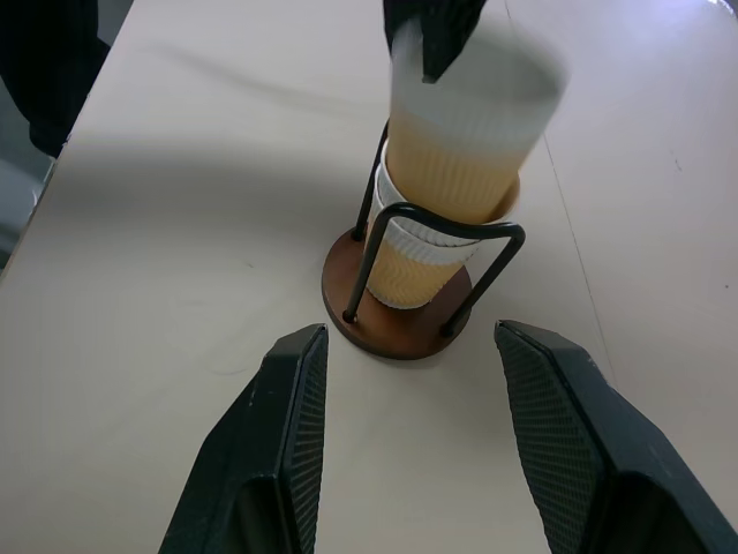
**Estimate how far from the lens pixel 577,381 is. Answer in inches. Digits only.**
2.8

**how far between pixel 567,361 and the top cup near 479,110
Answer in inches. Digits only.**
4.7

**Which has the lower depth value, the top cup near 479,110 or pixel 261,262?**
top cup near 479,110

**How far back is pixel 476,158 relative to pixel 505,359, as seen by the camera (inches)? Digits only.**
3.3

**How far off is pixel 577,381 from pixel 313,439 (inches)? Digits only.**
1.7

**What is the depth value of pixel 313,439 (inches)? Digits only.**
3.0

**depth from camera for pixel 510,360
Answer in inches. Digits only.**
3.8

**Estimate how far from the lens pixel 567,361 is. Answer in inches. Digits only.**
3.0

